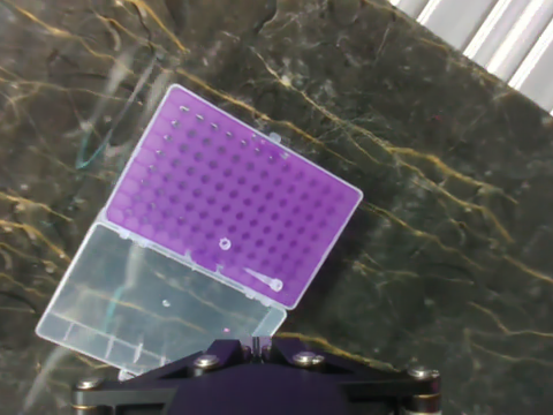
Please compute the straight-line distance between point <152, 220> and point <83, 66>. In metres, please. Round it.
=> Looks like 0.10 metres.
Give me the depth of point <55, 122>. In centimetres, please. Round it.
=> Point <55, 122> sits about 30 centimetres away.
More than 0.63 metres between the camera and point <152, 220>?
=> No
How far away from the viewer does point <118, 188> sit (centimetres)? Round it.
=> Approximately 27 centimetres.
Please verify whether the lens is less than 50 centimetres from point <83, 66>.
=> Yes
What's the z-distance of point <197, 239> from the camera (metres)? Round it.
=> About 0.29 metres from the camera.
